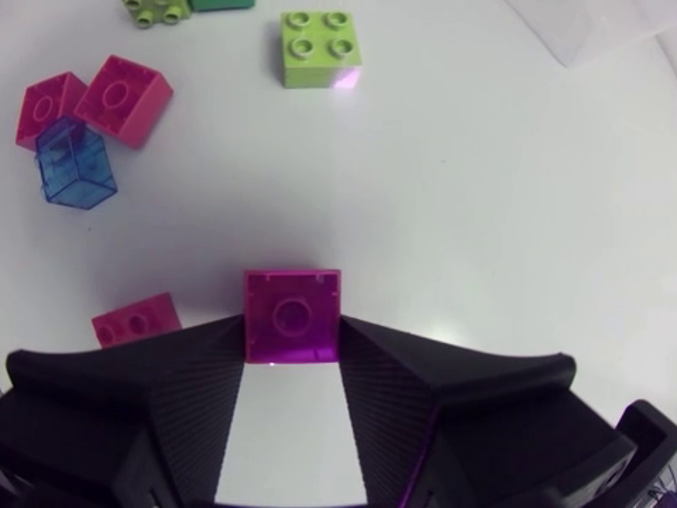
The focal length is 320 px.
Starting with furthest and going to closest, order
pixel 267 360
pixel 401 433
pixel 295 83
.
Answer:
pixel 295 83 > pixel 267 360 > pixel 401 433

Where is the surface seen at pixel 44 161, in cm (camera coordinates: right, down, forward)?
(-11.4, -3.5, 8.2)

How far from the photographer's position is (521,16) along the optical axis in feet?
0.495

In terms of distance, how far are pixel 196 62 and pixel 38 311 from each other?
0.491 feet

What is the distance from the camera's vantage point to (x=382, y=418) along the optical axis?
0.063 m

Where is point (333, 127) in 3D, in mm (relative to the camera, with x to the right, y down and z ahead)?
(-1, -54, 131)

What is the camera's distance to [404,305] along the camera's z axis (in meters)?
0.137

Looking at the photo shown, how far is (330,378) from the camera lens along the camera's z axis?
132mm

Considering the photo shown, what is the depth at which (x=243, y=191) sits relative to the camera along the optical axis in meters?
0.125

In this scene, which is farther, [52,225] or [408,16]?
[408,16]

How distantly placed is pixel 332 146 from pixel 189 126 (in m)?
0.063

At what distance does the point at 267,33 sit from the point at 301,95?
0.040 meters

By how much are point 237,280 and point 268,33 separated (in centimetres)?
11.7

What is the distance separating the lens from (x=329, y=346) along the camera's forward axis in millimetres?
101

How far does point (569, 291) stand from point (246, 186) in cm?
18.6

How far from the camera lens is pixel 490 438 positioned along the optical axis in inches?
1.51

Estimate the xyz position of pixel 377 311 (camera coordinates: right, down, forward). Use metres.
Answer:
(0.017, 0.024, 0.135)

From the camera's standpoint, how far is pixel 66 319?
111 mm

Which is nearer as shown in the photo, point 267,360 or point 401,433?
point 401,433

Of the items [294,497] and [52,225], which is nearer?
[52,225]

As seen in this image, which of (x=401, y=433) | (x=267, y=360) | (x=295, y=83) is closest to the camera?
(x=401, y=433)

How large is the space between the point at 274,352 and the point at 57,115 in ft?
0.460

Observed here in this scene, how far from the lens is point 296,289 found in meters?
0.098
